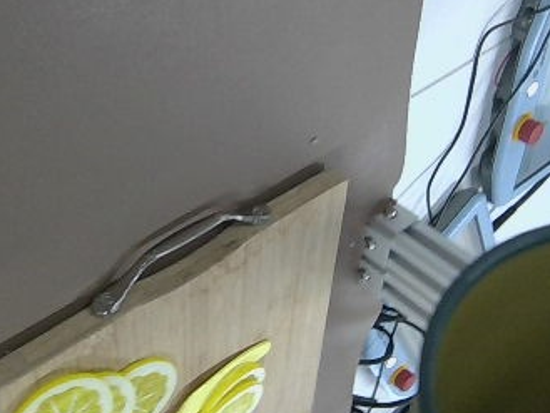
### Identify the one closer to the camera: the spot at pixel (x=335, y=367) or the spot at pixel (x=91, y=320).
The spot at pixel (x=91, y=320).

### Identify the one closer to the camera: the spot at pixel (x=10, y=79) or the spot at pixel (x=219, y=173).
The spot at pixel (x=10, y=79).

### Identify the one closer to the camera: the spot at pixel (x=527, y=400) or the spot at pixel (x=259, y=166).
The spot at pixel (x=527, y=400).

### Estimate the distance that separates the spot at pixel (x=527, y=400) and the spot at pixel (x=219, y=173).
0.264 metres.

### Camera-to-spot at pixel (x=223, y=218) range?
0.421 metres.

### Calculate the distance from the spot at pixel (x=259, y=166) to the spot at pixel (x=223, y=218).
0.039 metres.

